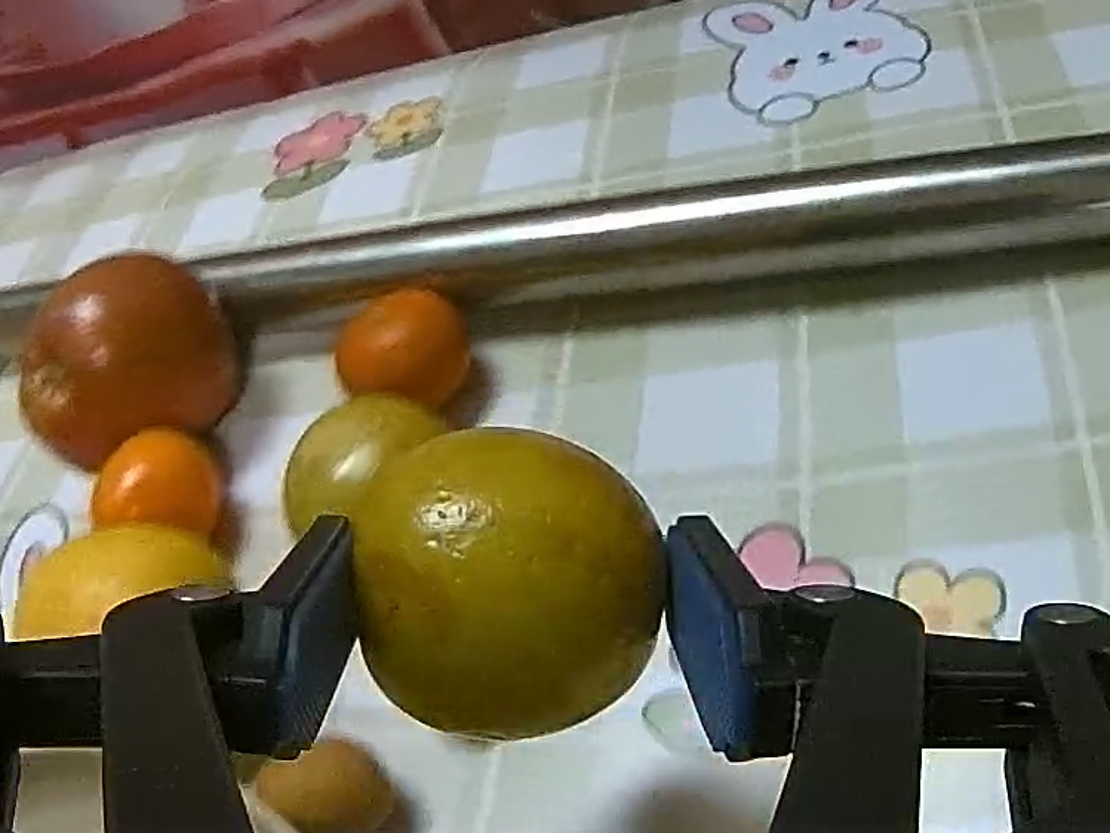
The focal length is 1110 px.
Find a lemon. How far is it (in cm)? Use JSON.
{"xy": [503, 556], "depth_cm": 12.6}
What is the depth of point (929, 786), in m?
0.178
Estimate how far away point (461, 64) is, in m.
0.455
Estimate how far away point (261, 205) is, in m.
0.425
